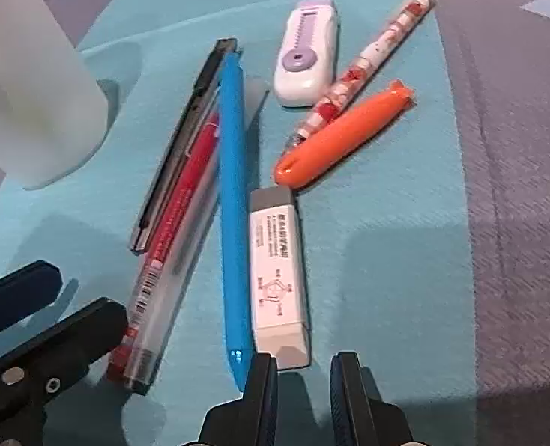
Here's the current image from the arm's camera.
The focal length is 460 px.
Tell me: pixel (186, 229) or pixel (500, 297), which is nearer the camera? pixel (500, 297)
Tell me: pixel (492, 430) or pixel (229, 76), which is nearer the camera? pixel (492, 430)
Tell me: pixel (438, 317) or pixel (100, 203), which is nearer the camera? pixel (438, 317)
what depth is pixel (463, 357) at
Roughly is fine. 5 in
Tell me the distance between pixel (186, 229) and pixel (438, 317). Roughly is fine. 4 in
